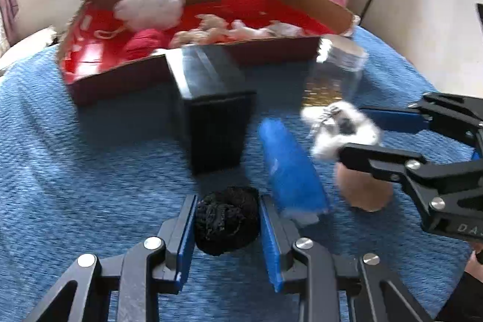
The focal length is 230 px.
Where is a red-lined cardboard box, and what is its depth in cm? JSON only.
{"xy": [144, 69], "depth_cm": 19.0}
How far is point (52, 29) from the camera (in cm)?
116.1
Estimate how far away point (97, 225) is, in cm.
12.9
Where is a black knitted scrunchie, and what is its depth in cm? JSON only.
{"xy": [227, 225], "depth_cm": 9.7}
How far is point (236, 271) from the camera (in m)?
0.12
